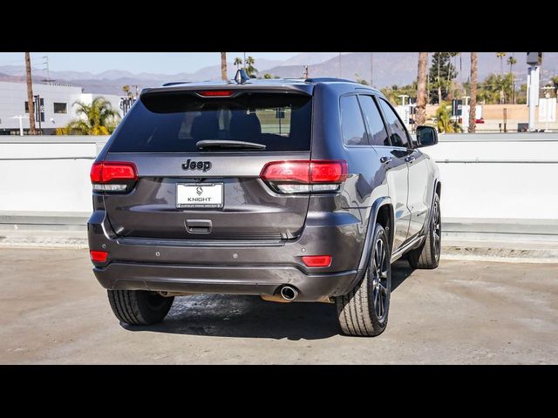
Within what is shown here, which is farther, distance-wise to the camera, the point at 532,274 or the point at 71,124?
the point at 71,124

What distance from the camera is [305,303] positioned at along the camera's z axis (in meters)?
7.21

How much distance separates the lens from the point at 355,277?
5363 mm

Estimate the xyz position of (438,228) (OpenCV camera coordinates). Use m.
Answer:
(1.73, 0.21, 8.84)

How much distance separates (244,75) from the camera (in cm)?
575

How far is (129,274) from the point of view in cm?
538

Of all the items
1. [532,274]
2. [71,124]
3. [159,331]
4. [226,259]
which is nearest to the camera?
[226,259]

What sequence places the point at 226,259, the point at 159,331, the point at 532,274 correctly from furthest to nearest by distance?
the point at 532,274
the point at 159,331
the point at 226,259

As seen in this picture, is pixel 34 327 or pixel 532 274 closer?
pixel 34 327

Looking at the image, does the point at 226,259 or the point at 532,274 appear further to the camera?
the point at 532,274

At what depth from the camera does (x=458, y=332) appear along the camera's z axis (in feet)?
20.0

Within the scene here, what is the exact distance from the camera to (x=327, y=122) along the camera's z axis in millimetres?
5344

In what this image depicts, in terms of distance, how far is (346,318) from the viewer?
19.0ft

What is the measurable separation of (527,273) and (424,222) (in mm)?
1503

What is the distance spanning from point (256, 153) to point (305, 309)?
2.22m

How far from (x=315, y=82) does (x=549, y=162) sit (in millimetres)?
5673

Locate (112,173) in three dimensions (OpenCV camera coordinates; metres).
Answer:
(-1.11, -0.24, 5.44)

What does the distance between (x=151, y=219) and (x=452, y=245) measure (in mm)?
5340

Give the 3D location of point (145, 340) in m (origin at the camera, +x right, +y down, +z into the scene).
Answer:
(-0.98, 0.97, 5.98)

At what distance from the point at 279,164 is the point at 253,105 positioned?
579 mm

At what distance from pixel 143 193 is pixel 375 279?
182cm

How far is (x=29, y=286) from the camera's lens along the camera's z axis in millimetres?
8156

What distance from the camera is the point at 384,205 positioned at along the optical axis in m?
6.10
